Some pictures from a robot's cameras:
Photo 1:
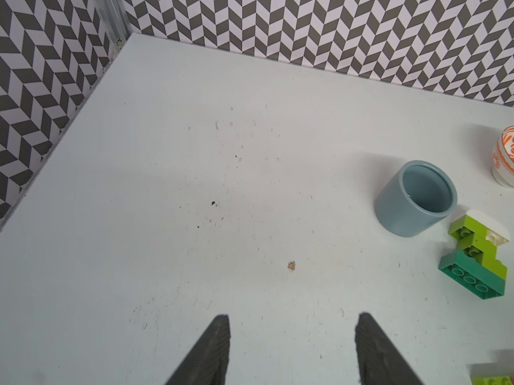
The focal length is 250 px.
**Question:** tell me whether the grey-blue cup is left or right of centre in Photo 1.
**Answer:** Right

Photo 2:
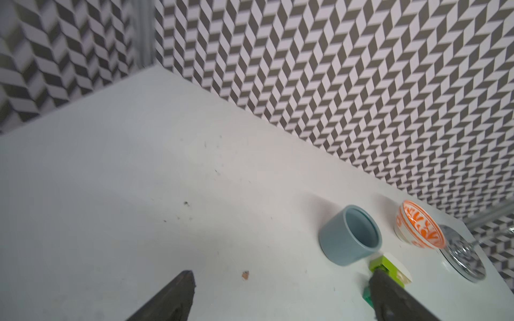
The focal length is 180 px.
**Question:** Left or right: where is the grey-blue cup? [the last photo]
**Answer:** Right

